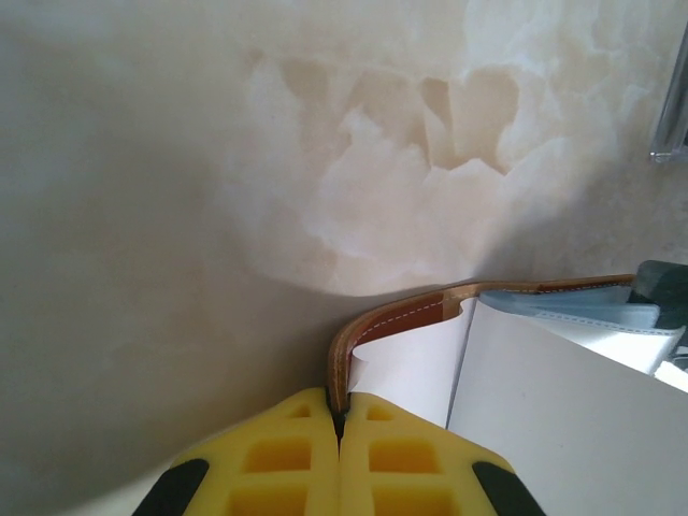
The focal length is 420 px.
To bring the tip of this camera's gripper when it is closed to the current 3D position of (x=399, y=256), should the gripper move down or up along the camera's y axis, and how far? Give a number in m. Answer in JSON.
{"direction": "up", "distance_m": 0.036}

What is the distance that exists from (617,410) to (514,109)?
3.27 inches

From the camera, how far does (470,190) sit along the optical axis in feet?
0.39

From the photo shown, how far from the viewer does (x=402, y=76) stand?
92mm

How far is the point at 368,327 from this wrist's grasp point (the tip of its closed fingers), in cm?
2.2

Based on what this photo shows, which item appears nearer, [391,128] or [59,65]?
[59,65]

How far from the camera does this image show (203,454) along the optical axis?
0.06m

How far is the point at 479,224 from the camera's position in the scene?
0.418 ft

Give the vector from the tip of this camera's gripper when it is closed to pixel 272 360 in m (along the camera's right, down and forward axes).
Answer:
(-0.015, -0.012, 0.002)

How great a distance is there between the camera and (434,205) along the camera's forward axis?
0.368ft

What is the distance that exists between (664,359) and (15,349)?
7.00 inches

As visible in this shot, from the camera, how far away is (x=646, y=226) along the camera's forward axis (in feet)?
0.72

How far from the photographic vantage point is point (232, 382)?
0.298 feet

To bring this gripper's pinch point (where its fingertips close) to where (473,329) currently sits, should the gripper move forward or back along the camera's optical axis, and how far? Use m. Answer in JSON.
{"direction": "forward", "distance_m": 0.043}

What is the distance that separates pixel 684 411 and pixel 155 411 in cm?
10.9

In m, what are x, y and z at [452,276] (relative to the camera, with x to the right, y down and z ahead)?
(0.035, 0.005, 0.127)

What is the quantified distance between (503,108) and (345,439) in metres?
0.10

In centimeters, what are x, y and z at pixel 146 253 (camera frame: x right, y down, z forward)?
(-3.2, -0.1, 7.1)

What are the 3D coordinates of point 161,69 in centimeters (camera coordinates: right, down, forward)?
(-2.7, -2.9, 6.4)

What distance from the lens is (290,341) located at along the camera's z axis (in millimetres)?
97

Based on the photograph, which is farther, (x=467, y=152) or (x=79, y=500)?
(x=467, y=152)

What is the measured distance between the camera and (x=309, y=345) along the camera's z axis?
10.1 centimetres

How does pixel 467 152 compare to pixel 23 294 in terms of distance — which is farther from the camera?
pixel 467 152

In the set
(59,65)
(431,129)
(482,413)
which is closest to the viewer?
(59,65)

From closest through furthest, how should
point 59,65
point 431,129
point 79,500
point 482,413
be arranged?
point 59,65 < point 79,500 < point 431,129 < point 482,413

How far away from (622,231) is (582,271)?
0.123 ft

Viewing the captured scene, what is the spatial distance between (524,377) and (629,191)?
123mm
